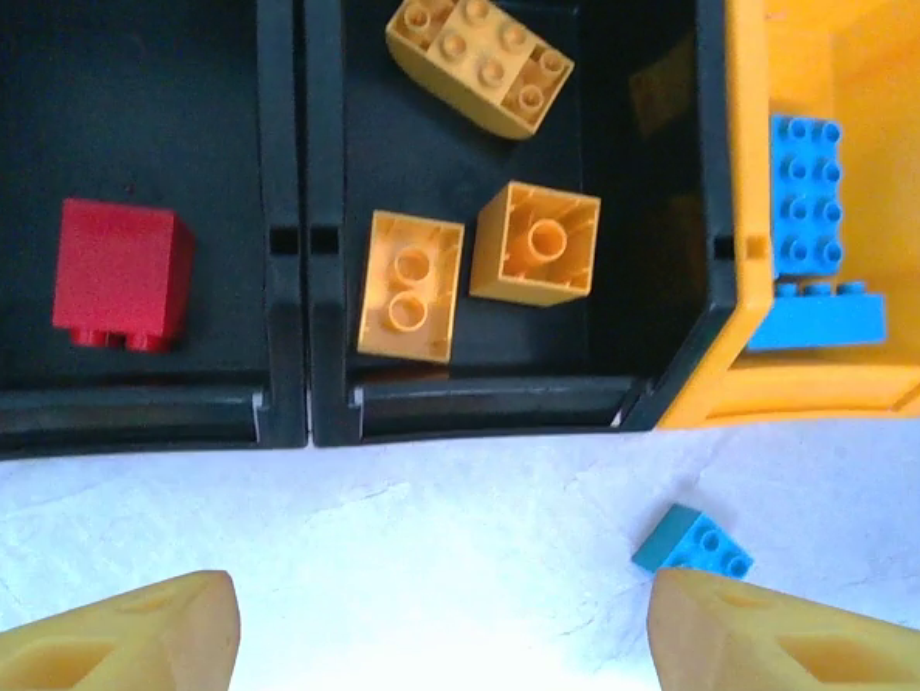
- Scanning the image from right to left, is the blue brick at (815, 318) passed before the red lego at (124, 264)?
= yes
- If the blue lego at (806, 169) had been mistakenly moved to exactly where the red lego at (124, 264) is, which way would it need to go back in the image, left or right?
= right
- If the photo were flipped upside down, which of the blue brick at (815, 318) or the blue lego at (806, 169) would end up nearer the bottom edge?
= the blue lego
